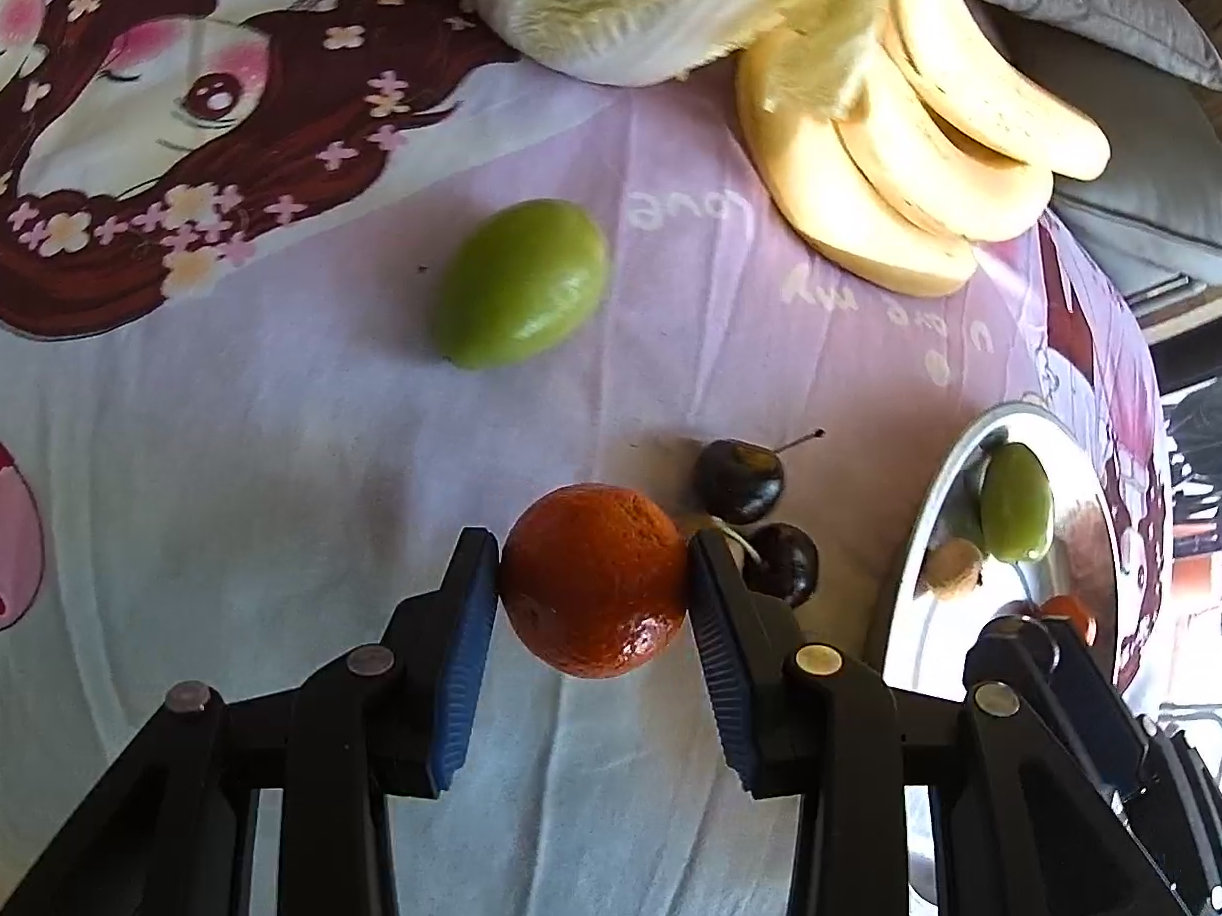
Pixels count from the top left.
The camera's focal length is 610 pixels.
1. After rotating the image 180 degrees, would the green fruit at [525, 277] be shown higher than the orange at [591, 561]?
No.
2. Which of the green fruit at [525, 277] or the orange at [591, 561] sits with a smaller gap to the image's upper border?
The green fruit.
